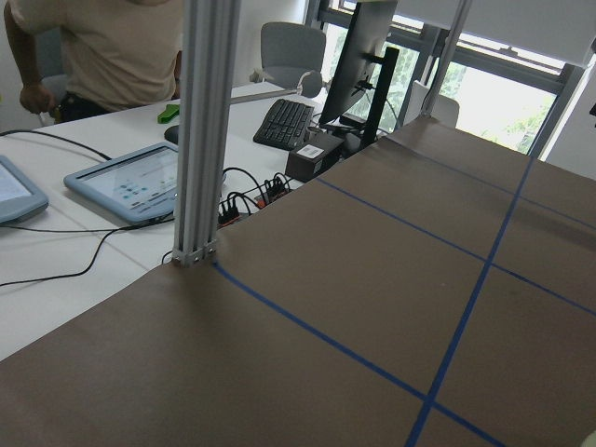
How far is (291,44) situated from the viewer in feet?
8.605

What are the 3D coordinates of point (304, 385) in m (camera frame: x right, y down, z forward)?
(0.007, 0.192, 0.518)

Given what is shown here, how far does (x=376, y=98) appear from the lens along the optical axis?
4.414 feet

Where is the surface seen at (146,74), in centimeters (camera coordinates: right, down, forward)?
(-50.0, -50.0, 142.7)

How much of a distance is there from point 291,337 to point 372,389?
12.0 centimetres

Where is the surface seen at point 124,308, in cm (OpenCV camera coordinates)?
(-22.2, 10.7, 55.3)

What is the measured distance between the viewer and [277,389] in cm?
50.4

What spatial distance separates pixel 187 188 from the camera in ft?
1.870

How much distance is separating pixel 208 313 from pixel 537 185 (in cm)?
105.8

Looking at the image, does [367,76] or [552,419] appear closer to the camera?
[552,419]

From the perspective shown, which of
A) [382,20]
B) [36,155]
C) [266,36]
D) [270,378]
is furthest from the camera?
[266,36]

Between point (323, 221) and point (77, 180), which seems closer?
point (323, 221)

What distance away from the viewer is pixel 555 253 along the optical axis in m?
0.921

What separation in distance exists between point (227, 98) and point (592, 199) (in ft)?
3.820

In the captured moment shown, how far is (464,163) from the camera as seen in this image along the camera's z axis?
1.250 metres

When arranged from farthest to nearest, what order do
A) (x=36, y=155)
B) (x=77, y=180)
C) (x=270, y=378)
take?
1. (x=36, y=155)
2. (x=77, y=180)
3. (x=270, y=378)

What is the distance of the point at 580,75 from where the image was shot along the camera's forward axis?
2381 mm

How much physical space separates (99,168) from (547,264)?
0.974 metres

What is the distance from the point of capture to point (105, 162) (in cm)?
98.7

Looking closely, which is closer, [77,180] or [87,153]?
[77,180]

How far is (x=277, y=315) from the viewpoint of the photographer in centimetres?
60.2

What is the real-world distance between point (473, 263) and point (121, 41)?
118.0 cm

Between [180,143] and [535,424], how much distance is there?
0.569 m
